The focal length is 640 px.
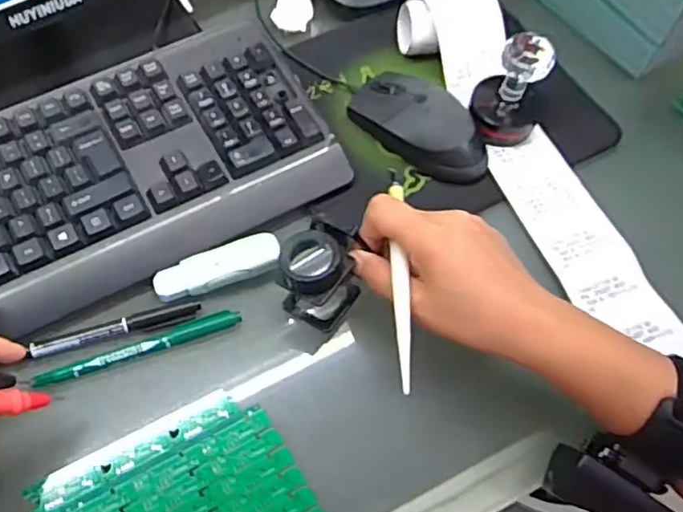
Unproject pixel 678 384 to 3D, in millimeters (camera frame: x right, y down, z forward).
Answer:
(173, 67, 348)

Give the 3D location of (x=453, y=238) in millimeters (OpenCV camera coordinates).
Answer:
(62, -9, 369)

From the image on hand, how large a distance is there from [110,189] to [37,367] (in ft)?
0.423

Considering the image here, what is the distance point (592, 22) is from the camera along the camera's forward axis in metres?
0.570

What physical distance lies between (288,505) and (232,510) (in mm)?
32

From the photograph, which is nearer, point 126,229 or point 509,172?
point 126,229

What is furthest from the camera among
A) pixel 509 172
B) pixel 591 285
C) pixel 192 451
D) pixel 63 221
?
pixel 509 172

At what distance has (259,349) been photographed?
1.344 ft

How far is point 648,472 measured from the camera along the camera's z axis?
0.358 metres

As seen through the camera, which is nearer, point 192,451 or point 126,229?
point 192,451

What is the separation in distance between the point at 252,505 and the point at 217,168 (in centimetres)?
22.9

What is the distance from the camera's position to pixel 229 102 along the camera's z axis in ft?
1.539

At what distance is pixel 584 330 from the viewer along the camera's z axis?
13.94 inches

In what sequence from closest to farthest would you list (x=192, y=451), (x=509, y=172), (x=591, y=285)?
(x=192, y=451) < (x=591, y=285) < (x=509, y=172)

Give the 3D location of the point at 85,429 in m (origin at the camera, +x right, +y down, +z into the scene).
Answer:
(-0.164, 0.111, 0.386)

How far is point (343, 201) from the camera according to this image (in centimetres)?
47.3

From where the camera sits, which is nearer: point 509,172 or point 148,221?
point 148,221

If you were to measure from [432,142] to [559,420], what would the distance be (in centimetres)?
20.0

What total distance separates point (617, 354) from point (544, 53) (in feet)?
0.731

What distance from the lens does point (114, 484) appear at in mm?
342

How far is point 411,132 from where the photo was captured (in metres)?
0.463

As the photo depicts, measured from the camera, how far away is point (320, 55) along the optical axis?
21.65 inches

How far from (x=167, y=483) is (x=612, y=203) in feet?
1.389
